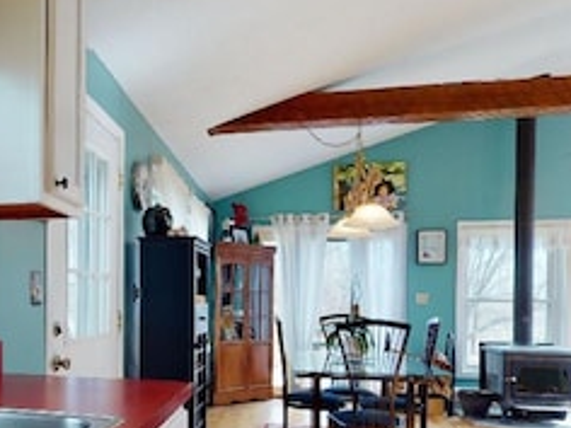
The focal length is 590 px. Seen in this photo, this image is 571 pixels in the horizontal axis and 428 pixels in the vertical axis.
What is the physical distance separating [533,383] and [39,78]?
5.31 m

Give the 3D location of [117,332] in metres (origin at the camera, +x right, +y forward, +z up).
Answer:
(-0.93, 3.06, -0.64)

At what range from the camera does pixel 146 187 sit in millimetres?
3650

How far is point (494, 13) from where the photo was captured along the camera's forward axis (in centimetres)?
436

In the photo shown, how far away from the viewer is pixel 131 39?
2.72 m

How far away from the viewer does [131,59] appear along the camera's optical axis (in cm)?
290

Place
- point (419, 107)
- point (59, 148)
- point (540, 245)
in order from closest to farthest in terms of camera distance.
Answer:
point (59, 148), point (419, 107), point (540, 245)

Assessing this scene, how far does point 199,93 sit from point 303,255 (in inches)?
125

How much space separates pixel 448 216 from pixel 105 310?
458 cm

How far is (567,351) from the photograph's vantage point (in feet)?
18.7

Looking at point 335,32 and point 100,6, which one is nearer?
point 100,6

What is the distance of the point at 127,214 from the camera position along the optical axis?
3.41m

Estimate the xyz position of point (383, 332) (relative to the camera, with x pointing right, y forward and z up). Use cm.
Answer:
(91, 631, -124)

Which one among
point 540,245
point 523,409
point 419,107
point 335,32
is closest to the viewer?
point 335,32

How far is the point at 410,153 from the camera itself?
6834 mm

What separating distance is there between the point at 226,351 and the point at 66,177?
4.31m

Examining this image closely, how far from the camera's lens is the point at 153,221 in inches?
134

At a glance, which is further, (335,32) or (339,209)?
(339,209)

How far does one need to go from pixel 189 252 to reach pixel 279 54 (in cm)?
124

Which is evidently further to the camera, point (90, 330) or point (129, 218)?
point (129, 218)

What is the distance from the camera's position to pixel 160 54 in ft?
9.86

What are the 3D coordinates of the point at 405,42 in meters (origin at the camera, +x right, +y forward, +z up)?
(0.70, 4.36, 1.08)

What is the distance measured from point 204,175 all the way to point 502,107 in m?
2.56
